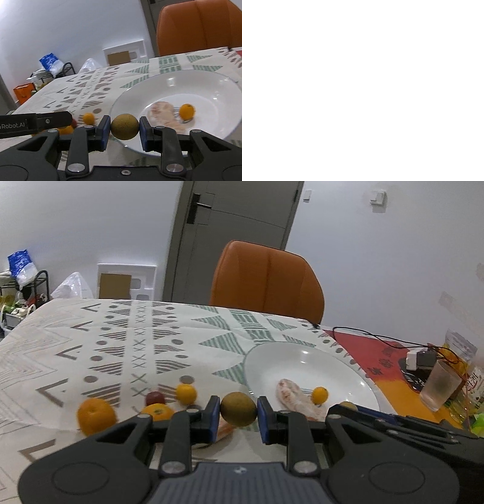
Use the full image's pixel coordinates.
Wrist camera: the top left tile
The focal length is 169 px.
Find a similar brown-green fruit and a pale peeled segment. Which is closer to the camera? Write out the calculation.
Similar brown-green fruit: at (124, 125), depth ≈ 12.0 cm
Pale peeled segment: at (163, 113), depth ≈ 25.1 cm
Depths: 12.0 < 25.1
Closer to the camera: similar brown-green fruit
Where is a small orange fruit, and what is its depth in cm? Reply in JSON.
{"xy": [187, 111], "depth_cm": 23.4}
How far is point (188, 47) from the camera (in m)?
0.702
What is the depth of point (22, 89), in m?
2.245
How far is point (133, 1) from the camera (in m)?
1.559
